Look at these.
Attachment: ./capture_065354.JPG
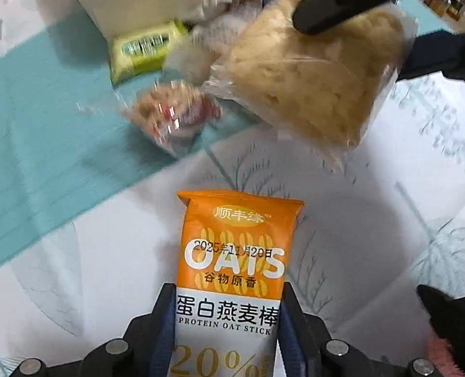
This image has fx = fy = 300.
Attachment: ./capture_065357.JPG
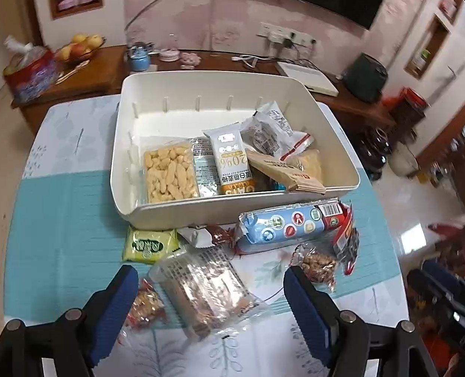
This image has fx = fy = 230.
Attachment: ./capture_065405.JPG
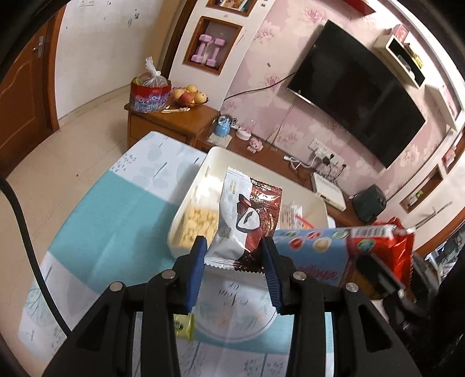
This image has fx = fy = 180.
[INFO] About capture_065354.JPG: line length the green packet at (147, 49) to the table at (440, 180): 0.275 m.
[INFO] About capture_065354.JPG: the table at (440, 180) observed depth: 0.216 m.
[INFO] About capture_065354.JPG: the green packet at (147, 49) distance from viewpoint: 0.220 m.
